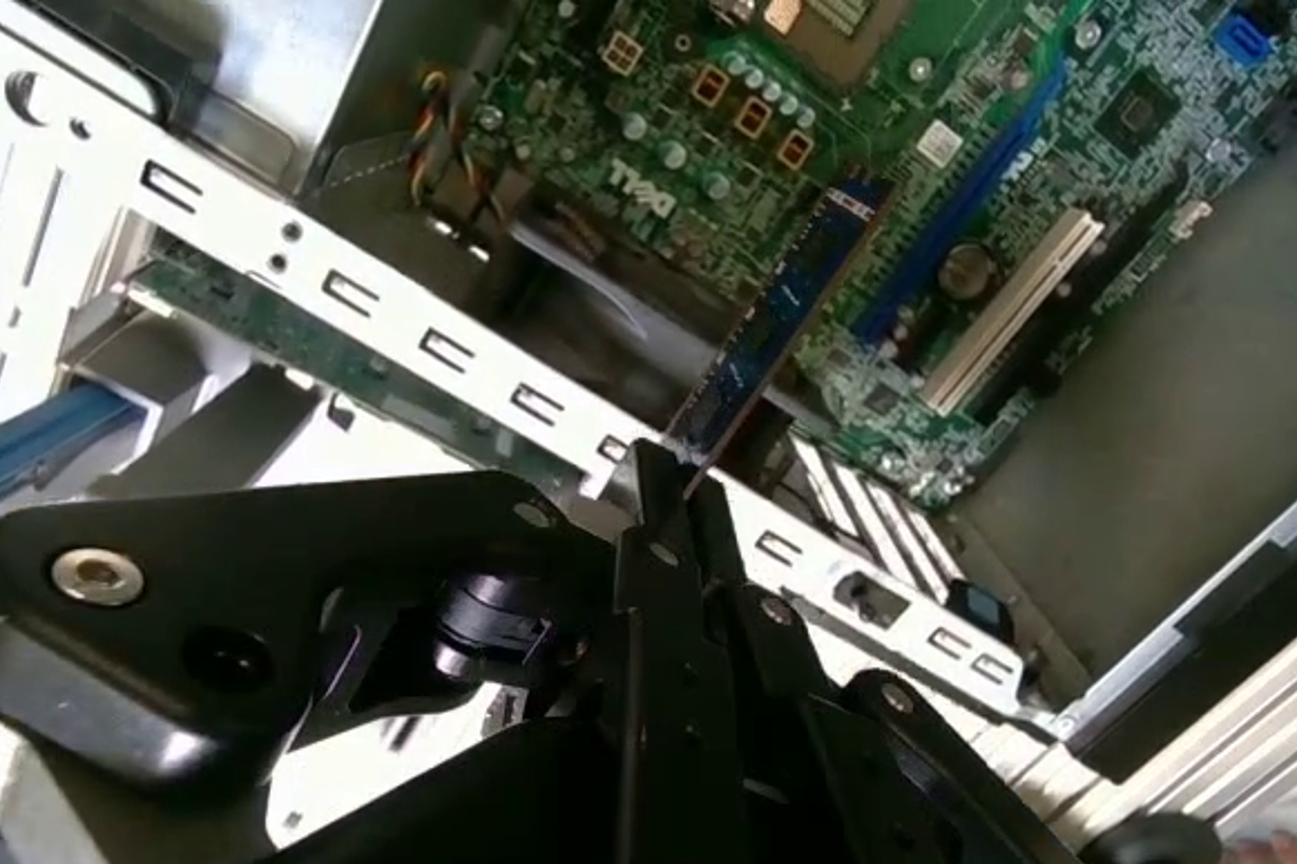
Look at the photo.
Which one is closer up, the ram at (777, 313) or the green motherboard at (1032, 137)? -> the ram
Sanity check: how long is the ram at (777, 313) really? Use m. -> 0.053 m
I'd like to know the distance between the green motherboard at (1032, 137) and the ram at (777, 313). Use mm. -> 230 mm
